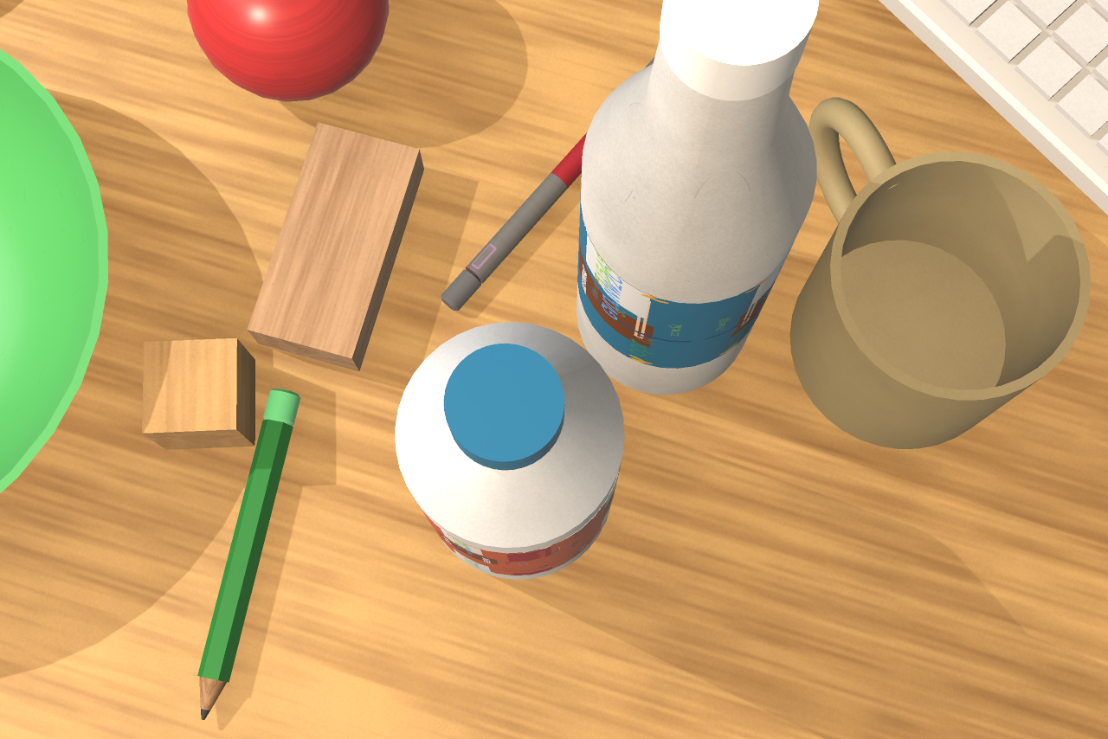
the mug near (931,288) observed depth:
51.4 centimeters
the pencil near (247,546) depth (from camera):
48.9 centimeters
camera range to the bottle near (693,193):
34.8 centimeters
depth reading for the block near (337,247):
50.3 centimeters
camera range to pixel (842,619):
49.3 centimeters
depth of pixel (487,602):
49.4 centimeters
